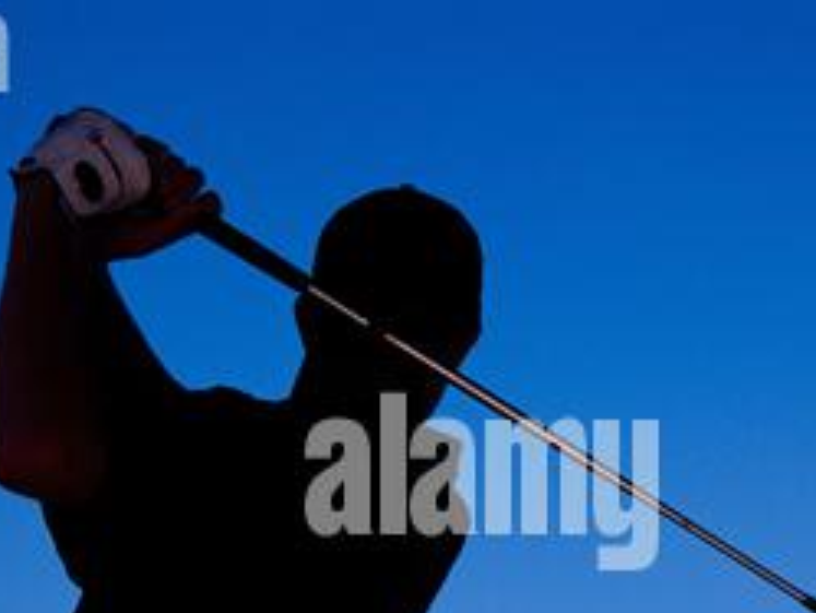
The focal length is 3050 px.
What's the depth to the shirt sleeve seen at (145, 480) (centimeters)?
287.3 cm.
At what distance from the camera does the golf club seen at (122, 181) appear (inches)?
108.9 in.
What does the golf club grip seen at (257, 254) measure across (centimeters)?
2.5 cm.
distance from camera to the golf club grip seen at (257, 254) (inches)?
124.8 in.
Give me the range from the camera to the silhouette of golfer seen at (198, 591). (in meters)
2.942 m.
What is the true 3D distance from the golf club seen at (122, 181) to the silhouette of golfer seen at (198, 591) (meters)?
0.418 m.
